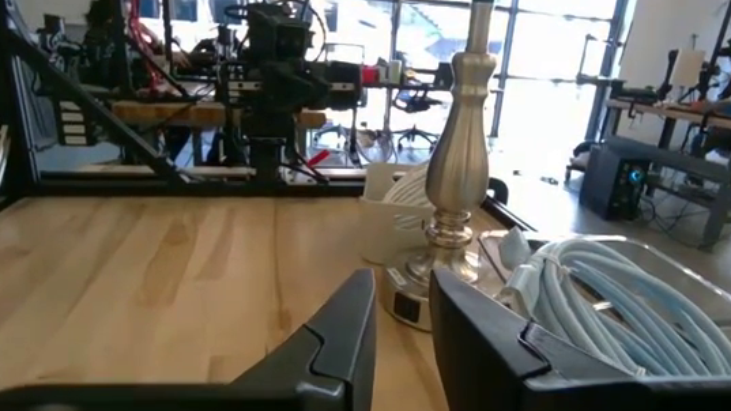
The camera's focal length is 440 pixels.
more remote of the surface at (526,41) and the surface at (268,308): surface at (526,41)
camera-to-surface at (497,124) distance (centimetres): 460.8
distance between the surface at (497,124) and the surface at (262,240) (centimetres): 439.2
farther one between the surface at (198,173) and the surface at (381,222): surface at (198,173)
camera-to-surface at (262,240) distance (centimetres): 57.5
the surface at (98,275) camera distance (centimetres): 46.9
